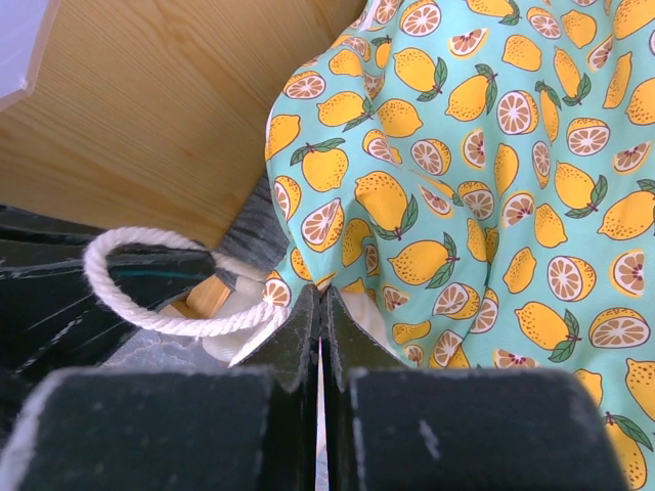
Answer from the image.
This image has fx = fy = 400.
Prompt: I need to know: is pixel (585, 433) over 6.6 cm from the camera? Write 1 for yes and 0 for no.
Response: 0

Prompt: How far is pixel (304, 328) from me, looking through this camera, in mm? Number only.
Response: 102

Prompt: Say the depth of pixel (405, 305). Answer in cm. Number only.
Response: 16.6

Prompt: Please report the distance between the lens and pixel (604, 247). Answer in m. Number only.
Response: 0.172

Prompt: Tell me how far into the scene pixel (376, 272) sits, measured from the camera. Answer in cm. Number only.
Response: 16.2

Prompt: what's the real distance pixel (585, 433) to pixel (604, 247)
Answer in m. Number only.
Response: 0.174

